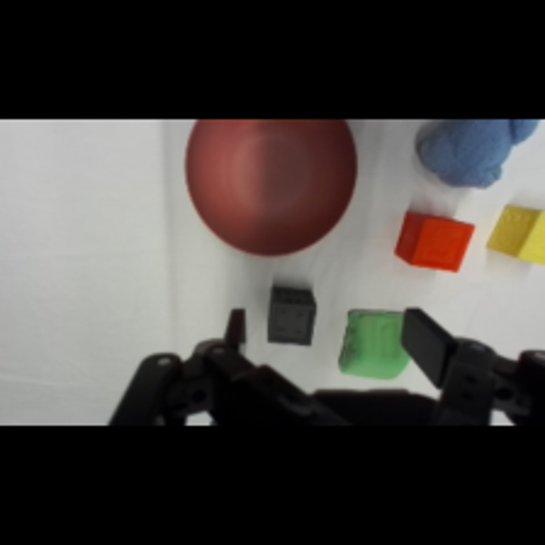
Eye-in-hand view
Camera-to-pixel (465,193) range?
0.364 m.
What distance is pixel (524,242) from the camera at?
0.330 m.
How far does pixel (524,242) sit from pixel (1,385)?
0.753 m.
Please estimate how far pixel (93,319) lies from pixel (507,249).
0.552 m.
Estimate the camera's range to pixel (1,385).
0.463 m.
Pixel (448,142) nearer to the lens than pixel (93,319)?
Yes.
